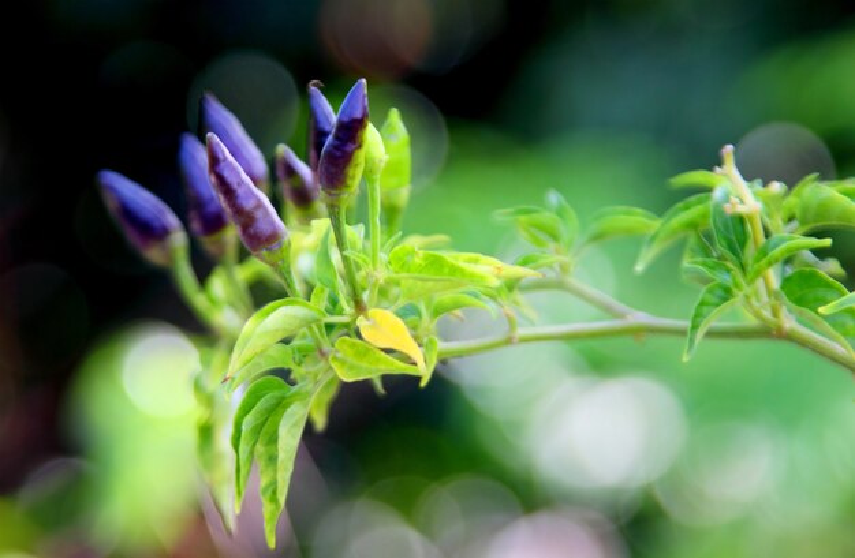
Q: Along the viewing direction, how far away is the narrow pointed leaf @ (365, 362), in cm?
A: The camera is 33.3 centimeters from the narrow pointed leaf @ (365, 362).
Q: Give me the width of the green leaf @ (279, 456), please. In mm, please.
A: My estimate is 8 millimeters.
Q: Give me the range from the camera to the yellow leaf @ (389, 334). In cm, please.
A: That's 33.3 centimeters.
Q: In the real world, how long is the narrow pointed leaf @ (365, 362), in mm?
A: Maybe 18 millimeters.
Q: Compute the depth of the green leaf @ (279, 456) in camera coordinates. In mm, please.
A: Approximately 339 millimeters.
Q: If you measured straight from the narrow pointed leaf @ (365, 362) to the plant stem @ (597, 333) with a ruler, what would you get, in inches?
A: About 2.3 inches, straight-line.
